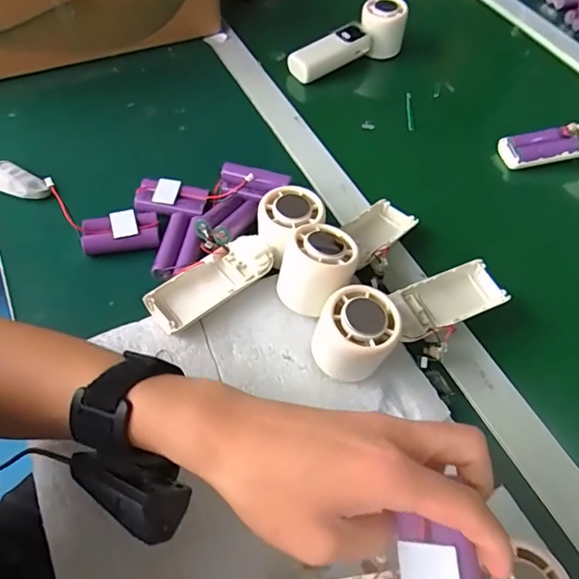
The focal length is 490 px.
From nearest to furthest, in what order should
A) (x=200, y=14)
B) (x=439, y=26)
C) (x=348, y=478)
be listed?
(x=348, y=478), (x=200, y=14), (x=439, y=26)

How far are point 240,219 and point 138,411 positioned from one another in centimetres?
23.8

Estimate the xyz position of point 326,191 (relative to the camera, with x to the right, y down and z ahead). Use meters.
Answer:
(0.038, -0.102, 0.514)

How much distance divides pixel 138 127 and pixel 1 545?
43.2 centimetres

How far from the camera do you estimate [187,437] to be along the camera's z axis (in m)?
0.229

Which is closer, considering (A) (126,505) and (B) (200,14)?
(A) (126,505)

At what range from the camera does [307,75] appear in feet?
1.976

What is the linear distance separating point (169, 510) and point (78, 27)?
1.749 feet

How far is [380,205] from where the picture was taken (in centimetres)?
48.0

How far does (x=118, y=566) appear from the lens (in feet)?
0.975

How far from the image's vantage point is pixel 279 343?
39.1 cm

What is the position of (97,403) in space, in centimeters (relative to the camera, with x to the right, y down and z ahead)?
(-9.4, 5.6, 24.2)

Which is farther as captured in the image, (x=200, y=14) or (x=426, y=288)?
(x=200, y=14)

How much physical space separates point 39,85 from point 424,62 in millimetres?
488

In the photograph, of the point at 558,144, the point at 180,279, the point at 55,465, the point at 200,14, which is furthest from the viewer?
the point at 200,14

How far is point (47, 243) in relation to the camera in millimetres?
448

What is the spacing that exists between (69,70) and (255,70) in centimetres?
22.3

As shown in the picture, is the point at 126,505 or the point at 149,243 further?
the point at 149,243

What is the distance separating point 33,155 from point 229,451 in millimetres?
427

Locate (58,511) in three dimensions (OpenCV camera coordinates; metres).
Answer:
(-0.148, 0.143, 0.315)

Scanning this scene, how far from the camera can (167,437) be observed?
23.1 cm

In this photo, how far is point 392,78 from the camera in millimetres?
684

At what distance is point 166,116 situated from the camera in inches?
21.61
